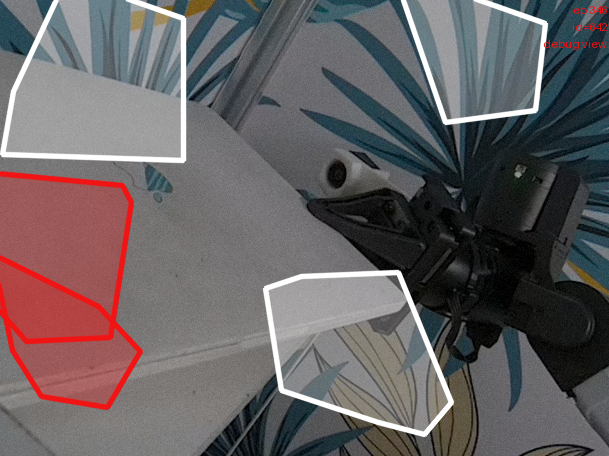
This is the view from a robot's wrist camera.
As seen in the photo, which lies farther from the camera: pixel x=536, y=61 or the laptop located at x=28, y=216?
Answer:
Pixel x=536, y=61
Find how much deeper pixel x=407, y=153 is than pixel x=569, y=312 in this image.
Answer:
Roughly 23.1 centimeters
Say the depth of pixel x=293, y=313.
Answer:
Roughly 28.8 centimeters
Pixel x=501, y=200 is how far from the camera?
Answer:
Roughly 48.7 centimeters
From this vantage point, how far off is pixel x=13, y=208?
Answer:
Roughly 20.7 centimeters
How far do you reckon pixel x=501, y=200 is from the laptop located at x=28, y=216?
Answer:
Roughly 36.9 centimeters
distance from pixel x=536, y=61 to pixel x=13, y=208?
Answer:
Roughly 54.5 centimeters
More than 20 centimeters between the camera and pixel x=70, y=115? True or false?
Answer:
True
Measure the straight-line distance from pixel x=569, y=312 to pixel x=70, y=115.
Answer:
Roughly 34.3 centimeters
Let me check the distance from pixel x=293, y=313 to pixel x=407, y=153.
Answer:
Roughly 41.1 centimeters
